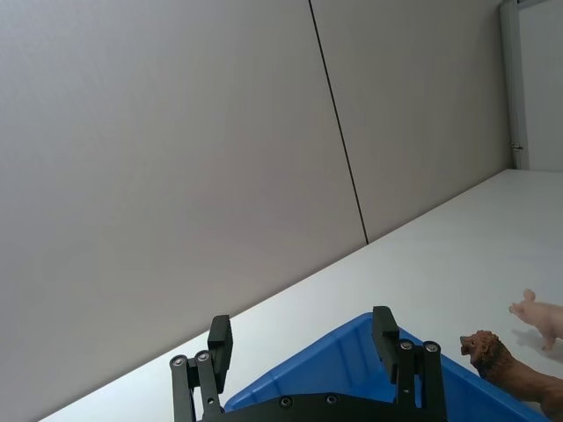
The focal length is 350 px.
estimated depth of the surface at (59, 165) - 0.420 metres
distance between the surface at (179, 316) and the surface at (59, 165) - 0.260 metres
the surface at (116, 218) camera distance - 0.454 metres
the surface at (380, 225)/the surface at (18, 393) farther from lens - the surface at (380, 225)
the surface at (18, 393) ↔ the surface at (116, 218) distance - 0.246 metres
